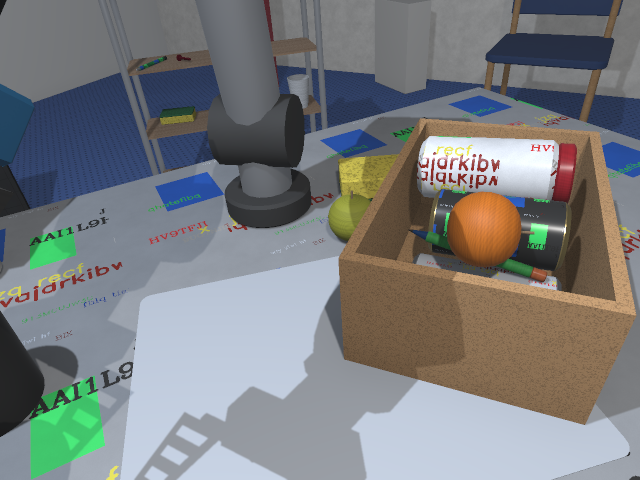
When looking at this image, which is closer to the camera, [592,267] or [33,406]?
[592,267]

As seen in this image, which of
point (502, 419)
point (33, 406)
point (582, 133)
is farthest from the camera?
point (582, 133)

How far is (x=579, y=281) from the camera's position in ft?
1.373

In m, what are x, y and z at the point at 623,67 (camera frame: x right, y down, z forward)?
(1.682, -0.956, 2.521)

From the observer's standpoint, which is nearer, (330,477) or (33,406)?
(330,477)

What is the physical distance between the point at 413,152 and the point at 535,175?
0.136 m

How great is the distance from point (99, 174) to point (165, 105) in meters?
0.983

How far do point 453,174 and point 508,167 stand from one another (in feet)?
0.170

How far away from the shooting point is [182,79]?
138.55 inches

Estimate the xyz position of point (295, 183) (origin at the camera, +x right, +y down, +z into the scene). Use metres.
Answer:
(-0.034, -0.079, 0.638)

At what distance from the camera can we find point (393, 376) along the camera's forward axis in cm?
40.5

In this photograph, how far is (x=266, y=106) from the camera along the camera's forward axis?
1.771 feet

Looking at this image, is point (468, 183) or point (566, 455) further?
point (468, 183)

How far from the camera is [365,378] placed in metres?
0.406

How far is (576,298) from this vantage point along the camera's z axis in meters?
0.302

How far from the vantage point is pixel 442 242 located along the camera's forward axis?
1.403ft

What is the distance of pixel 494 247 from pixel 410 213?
0.210 m

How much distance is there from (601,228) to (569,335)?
11.1 cm

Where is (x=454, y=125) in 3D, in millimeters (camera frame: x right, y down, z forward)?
(164, -140, 554)

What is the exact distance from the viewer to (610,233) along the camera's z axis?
356 millimetres

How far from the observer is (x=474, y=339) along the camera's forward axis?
1.145 ft

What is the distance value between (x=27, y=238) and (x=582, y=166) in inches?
28.27

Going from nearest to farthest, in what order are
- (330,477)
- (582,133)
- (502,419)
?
(330,477) → (502,419) → (582,133)
